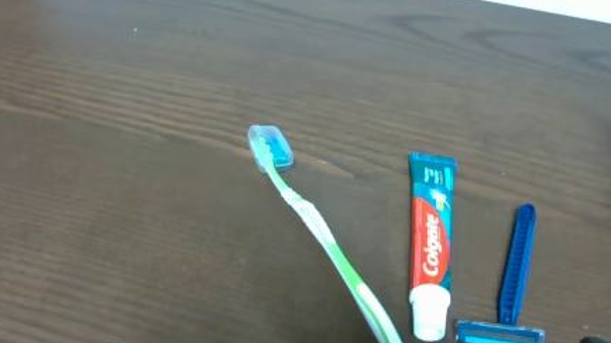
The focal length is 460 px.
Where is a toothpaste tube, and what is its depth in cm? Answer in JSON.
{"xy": [432, 168], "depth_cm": 31.7}
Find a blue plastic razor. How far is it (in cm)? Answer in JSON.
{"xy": [501, 336], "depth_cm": 24.2}
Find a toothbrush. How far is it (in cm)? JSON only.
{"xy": [270, 146], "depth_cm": 31.8}
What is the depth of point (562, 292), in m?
0.273
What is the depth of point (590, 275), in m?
0.283
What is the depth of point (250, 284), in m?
0.256
